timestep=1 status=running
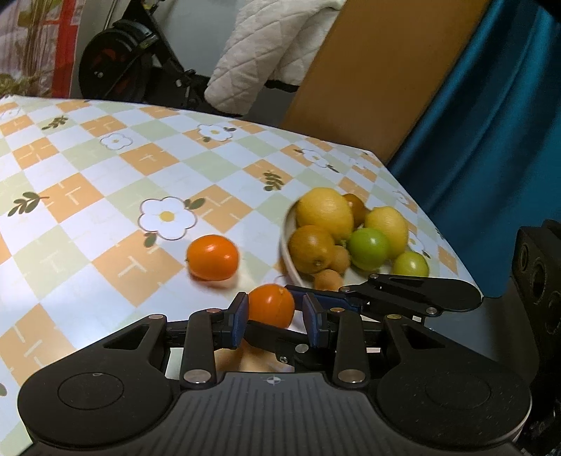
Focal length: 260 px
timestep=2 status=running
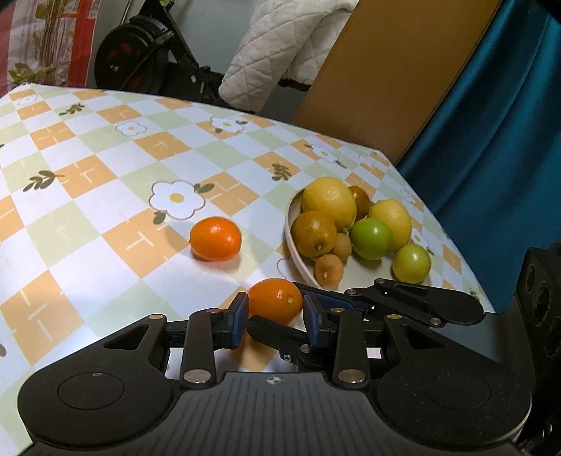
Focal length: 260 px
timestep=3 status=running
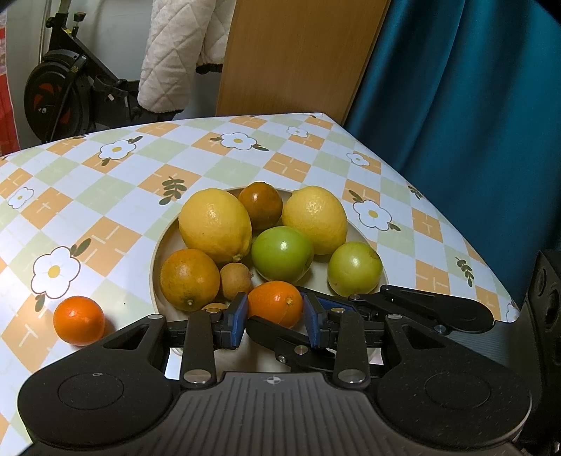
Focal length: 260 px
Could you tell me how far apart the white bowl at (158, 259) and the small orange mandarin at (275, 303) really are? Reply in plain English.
About 9.4 centimetres apart.
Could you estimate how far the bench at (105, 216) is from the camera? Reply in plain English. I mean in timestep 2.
Maybe 19.2 centimetres.
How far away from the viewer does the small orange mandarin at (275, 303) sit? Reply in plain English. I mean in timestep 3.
Roughly 16.0 centimetres from the viewpoint.
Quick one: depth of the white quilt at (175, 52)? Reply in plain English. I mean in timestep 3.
The camera is 52.6 centimetres from the white quilt at (175, 52).
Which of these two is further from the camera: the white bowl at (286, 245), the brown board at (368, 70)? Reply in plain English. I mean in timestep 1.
I think the brown board.
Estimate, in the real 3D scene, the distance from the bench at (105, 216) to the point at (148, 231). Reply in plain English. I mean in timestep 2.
Close to 4.2 centimetres.
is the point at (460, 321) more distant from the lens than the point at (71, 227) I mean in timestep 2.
Nope
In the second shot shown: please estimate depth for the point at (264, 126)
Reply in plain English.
43.5 centimetres.
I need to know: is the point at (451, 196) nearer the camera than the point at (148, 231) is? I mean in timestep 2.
Nope
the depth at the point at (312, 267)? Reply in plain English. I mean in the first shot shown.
It's roughly 22.2 centimetres from the lens.
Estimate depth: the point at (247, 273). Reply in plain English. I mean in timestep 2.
Its depth is about 21.9 centimetres.
